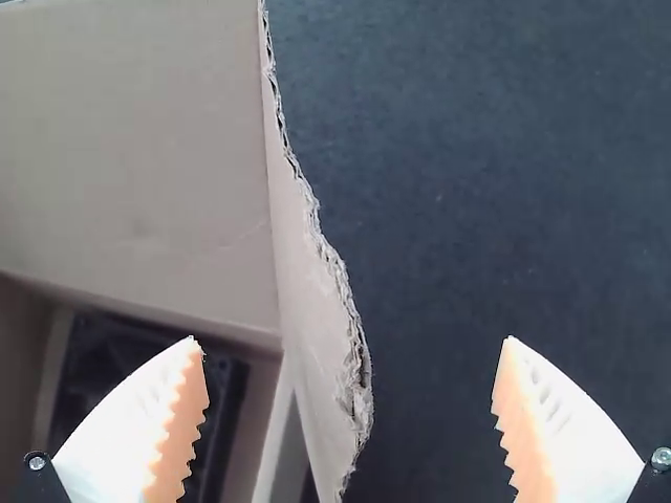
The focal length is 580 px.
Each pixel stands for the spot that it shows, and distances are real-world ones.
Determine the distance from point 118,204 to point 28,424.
About 18.7 centimetres.
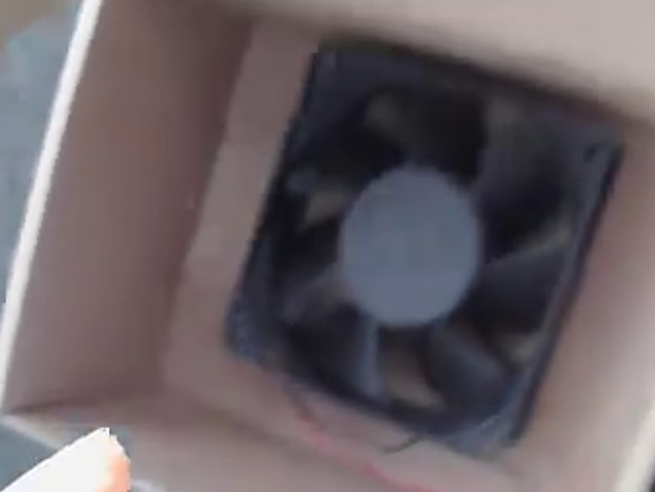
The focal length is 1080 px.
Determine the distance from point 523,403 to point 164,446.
About 10.3 centimetres.
